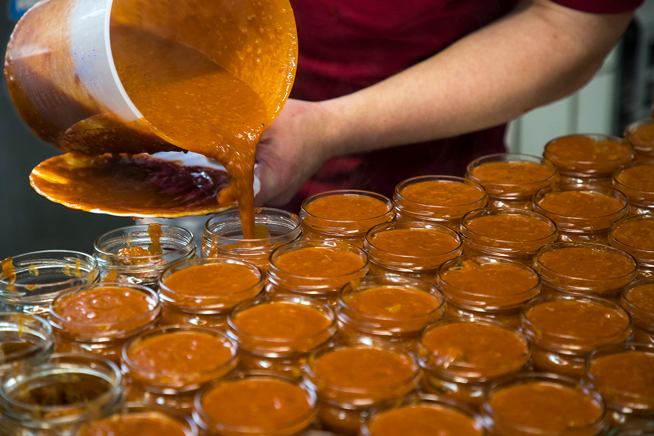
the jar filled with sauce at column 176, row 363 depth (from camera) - 68 cm
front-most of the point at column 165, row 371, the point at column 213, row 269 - the point at column 165, row 371
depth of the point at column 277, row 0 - 90 cm
